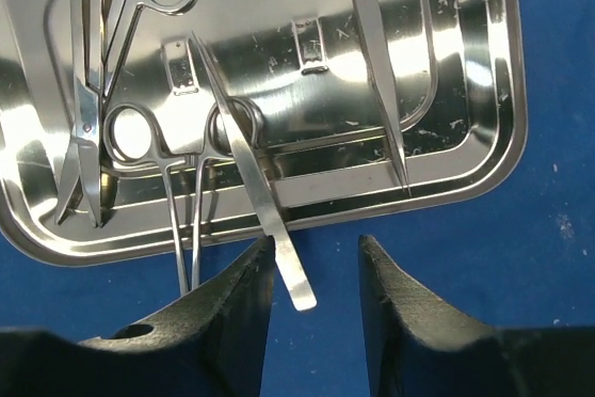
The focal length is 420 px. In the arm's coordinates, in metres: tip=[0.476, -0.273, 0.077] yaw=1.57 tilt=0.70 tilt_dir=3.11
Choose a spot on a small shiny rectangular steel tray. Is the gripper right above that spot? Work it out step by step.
Small shiny rectangular steel tray: at (273, 11)
Where the gripper would land: (318, 207)
Error right in the image ~ -0.020 m
Error up in the image ~ 0.090 m
Image right, in the arm's axes = (cos(yaw), sin(yaw)) = (cos(1.57), sin(1.57)) = (0.001, 1.000)
Image up, in the arm's axes = (-sin(yaw), cos(yaw)) = (-1.000, 0.001)
Move = error right * image right + error up * image up = -0.020 * (0.001, 1.000) + 0.090 * (-1.000, 0.001) = (-0.090, -0.020) m
Target = tip + move = (0.476, -0.273) + (-0.090, -0.020) = (0.386, -0.293) m
Distance to move = sqrt((-0.090)**2 + (-0.020)**2) = 0.092 m
Lined up (within 0.02 m)? 0.092 >= 0.02, so no
